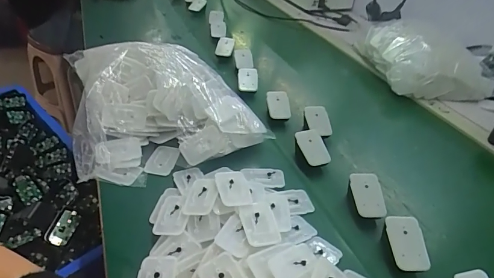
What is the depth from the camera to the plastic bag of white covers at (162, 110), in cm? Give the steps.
Edge pixels: (73, 137), (274, 137)
Physical size across the line of sight ≈ 37.0 cm
Size in pixels = 274 − 73 = 201 px
Focal length ≈ 340 px
Depth = focal length × physical size / size in pixels = 340 × 37.0 / 201 = 62.6 cm
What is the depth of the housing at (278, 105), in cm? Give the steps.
Edge pixels: (278, 91), (278, 119)
Physical size across the line of sight ≈ 5.7 cm
Size in pixels = 119 − 91 = 28 px
Depth = focal length × physical size / size in pixels = 340 × 5.7 / 28 = 69.2 cm
